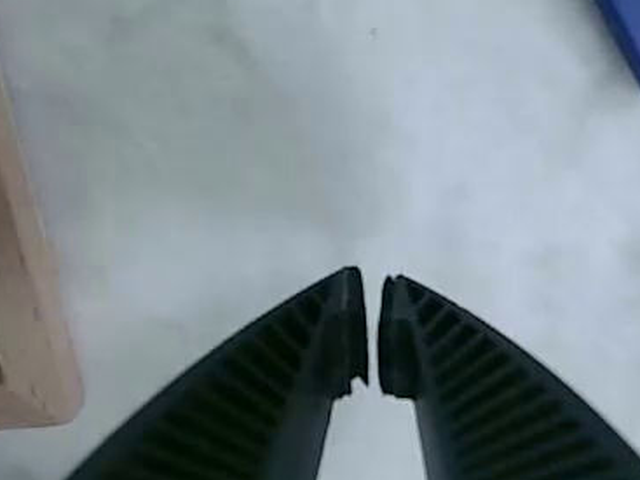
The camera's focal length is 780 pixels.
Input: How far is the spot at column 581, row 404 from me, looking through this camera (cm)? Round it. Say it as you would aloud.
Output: ten centimetres
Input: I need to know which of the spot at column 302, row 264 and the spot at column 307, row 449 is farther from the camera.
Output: the spot at column 302, row 264
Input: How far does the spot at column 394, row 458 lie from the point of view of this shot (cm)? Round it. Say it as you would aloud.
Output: sixteen centimetres
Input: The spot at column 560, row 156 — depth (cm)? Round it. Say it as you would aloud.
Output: thirteen centimetres
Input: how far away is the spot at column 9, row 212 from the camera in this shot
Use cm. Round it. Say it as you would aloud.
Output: thirteen centimetres
